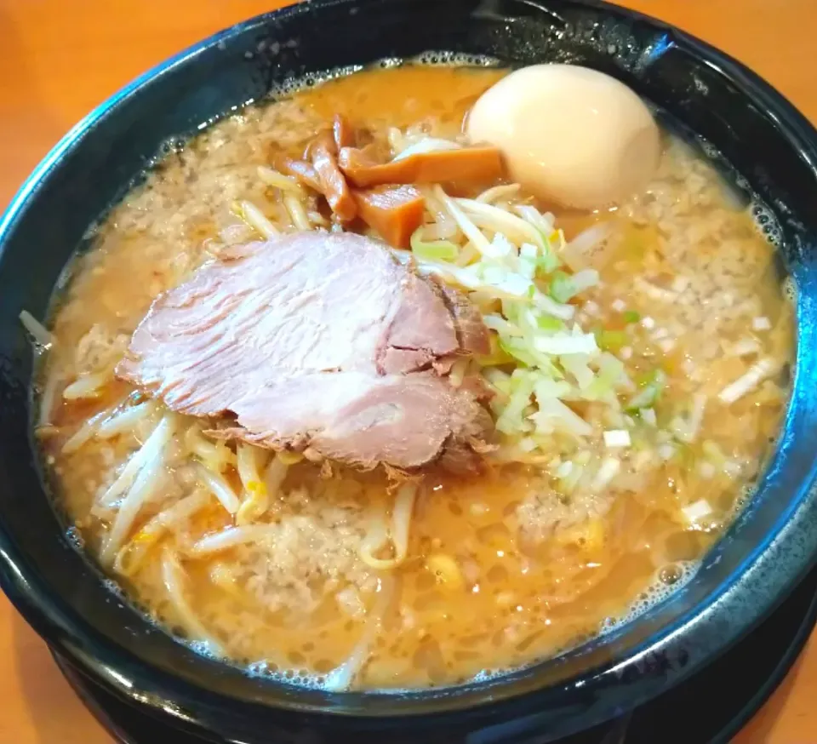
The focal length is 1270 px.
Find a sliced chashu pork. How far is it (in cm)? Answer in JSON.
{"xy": [316, 352], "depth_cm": 30.2}
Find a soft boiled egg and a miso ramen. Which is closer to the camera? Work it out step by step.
Soft boiled egg: at (569, 134), depth ≈ 33.4 cm
Miso ramen: at (554, 392), depth ≈ 29.8 cm
Comparison: 29.8 < 33.4
Closer: miso ramen
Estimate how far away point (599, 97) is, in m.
0.338
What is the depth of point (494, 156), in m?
0.338
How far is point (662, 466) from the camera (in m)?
0.300
